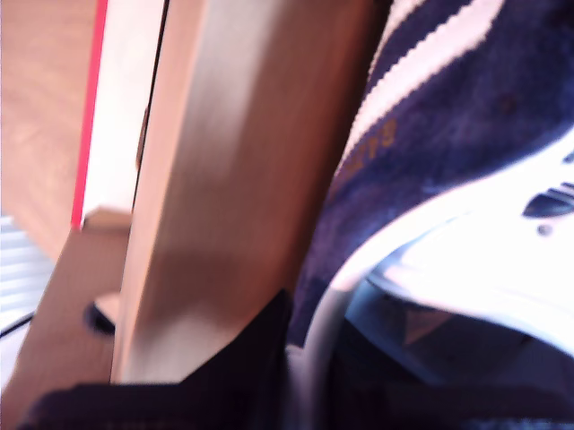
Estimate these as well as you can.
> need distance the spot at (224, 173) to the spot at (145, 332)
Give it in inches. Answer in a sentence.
The straight-line distance between the spot at (224, 173) and the spot at (145, 332) is 2.5 inches.
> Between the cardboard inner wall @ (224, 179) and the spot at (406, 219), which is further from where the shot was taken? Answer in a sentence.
Between the spot at (406, 219) and the cardboard inner wall @ (224, 179), the more distant from the lens is the cardboard inner wall @ (224, 179).
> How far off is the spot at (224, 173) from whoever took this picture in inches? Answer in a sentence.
Along the camera's viewing axis, the spot at (224, 173) is 4.7 inches out.
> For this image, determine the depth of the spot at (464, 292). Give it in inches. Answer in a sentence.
Seen from the camera, the spot at (464, 292) lies at a depth of 3.8 inches.
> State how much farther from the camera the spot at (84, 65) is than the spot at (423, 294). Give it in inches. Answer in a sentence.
Taking the spot at (423, 294) as the reference, the spot at (84, 65) is farther away by 10.4 inches.
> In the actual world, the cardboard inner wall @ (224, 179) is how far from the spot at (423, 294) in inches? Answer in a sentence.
The segment joining the cardboard inner wall @ (224, 179) and the spot at (423, 294) has a length of 2.5 inches.
